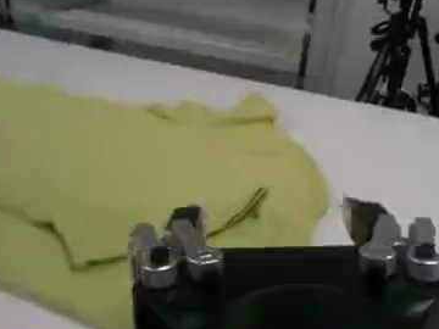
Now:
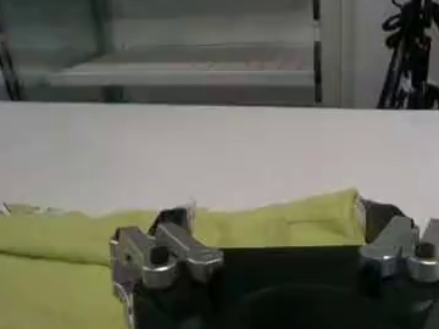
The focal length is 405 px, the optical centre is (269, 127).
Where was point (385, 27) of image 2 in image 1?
[374, 30]
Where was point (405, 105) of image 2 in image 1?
[376, 106]
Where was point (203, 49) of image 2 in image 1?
[197, 18]
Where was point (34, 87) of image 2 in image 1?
[26, 22]
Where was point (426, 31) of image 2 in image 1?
[409, 41]
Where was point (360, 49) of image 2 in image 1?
[346, 47]
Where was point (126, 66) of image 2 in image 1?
[120, 20]
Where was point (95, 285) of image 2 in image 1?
[85, 193]
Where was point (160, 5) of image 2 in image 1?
out of view
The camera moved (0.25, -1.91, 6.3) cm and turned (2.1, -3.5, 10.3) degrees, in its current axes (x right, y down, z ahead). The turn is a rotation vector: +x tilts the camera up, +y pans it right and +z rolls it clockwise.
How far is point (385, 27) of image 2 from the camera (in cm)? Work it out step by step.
Same point in image 1: (374, 30)
Lens distortion: small
Corrected for the turn = (374, 30) rotated by (-2.1, 3.5, -10.3) degrees = (382, 25)
Parallax in x = 382 - 385 = -3 px, too small to triangulate
Depth by eye: about 124.9 cm
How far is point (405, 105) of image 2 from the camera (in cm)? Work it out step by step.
Same point in image 1: (376, 106)
Lens distortion: small
Corrected for the turn = (376, 106) rotated by (-2.1, 3.5, -10.3) degrees = (398, 99)
Parallax in x = 398 - 405 = -7 px, too small to triangulate
Depth by eye: about 107.6 cm
